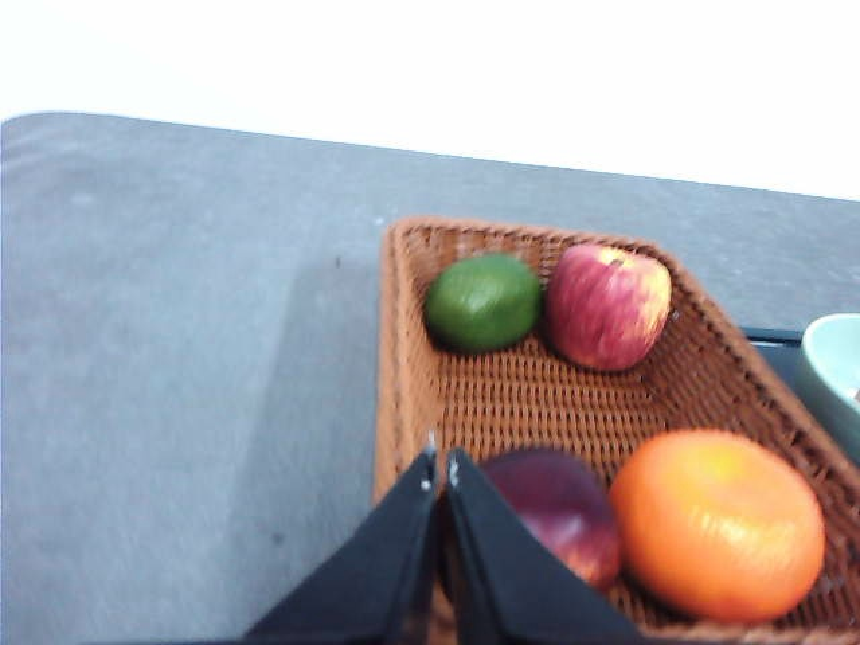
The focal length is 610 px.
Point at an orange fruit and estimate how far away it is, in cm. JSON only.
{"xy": [719, 522], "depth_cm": 21.6}
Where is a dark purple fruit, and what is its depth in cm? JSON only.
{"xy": [554, 511], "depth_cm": 20.7}
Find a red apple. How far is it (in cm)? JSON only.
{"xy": [608, 304], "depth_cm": 33.8}
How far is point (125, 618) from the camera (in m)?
0.23
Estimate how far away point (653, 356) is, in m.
0.38
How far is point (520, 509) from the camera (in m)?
0.20
